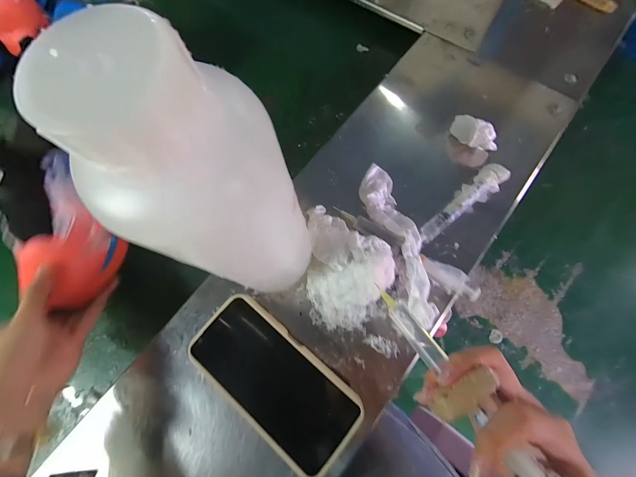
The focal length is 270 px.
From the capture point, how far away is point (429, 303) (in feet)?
0.94

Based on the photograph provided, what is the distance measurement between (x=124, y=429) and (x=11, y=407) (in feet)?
0.32

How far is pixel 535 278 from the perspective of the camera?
101.5cm

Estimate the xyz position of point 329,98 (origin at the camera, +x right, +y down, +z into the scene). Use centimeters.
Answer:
(1.8, -22.0, 42.6)

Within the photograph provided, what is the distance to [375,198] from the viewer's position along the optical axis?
323mm

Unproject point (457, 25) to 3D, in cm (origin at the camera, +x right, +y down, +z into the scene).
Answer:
(21.0, -32.2, 41.1)

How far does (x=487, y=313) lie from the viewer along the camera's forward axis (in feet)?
3.22

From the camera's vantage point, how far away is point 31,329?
25.0 cm

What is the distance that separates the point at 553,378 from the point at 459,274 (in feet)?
3.25

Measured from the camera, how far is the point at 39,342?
0.25 metres

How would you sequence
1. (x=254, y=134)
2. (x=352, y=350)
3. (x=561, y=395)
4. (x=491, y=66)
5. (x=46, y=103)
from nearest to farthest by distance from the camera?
(x=46, y=103)
(x=254, y=134)
(x=352, y=350)
(x=491, y=66)
(x=561, y=395)

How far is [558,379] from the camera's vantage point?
90.8 cm

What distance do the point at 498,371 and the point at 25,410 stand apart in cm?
37.1

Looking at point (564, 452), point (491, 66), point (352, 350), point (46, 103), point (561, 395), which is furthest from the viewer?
point (561, 395)

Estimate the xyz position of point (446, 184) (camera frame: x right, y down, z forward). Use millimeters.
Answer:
(161, -68, 342)

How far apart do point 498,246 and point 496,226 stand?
2.829ft

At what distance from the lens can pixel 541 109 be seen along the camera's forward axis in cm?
35.9

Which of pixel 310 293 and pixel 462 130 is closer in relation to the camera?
pixel 310 293

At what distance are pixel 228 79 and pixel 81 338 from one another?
0.32m

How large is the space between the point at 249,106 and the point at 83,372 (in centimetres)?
37.7

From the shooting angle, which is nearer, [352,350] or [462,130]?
[352,350]

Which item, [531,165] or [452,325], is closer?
[531,165]

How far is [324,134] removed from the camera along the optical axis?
1.351 feet
